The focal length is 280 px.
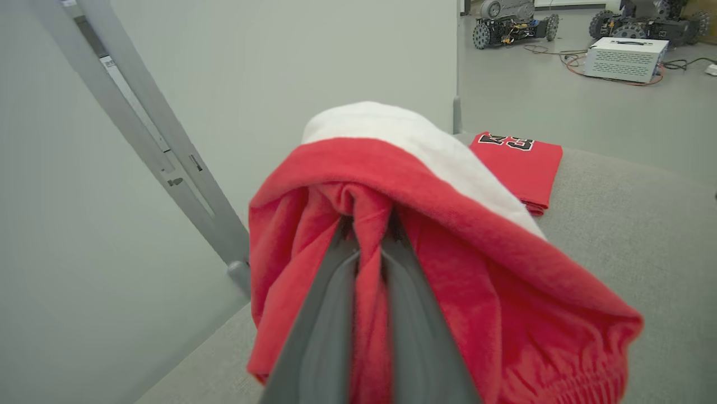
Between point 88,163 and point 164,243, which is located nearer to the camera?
point 88,163

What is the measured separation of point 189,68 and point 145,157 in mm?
171

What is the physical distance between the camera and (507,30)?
2.341 meters

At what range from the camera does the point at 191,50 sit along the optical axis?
455mm

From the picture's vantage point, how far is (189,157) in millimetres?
509

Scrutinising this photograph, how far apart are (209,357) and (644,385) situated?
0.468 m

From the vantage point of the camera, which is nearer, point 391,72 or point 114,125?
point 114,125

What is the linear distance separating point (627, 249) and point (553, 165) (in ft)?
0.623

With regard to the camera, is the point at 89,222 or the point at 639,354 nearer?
the point at 639,354

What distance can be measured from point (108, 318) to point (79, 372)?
0.122 metres

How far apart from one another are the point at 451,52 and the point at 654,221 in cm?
81.9

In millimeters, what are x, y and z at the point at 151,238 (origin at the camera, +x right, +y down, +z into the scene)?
(-390, 86, 508)

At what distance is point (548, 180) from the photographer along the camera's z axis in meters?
0.452

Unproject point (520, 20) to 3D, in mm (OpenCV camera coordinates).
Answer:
(1433, -1513, 2342)

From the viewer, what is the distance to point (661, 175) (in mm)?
442

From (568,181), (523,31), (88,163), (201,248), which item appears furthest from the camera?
(523,31)

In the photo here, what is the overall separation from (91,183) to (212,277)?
1.005 ft

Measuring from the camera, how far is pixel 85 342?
1.583ft

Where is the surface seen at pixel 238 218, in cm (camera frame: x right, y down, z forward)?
(-27.0, 5.9, 62.0)

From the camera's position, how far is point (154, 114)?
0.452 meters

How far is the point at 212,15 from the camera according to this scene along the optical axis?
0.459 m

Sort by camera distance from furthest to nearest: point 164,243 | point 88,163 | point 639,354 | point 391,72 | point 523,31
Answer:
point 523,31, point 391,72, point 164,243, point 88,163, point 639,354

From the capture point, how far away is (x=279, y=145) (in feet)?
2.061
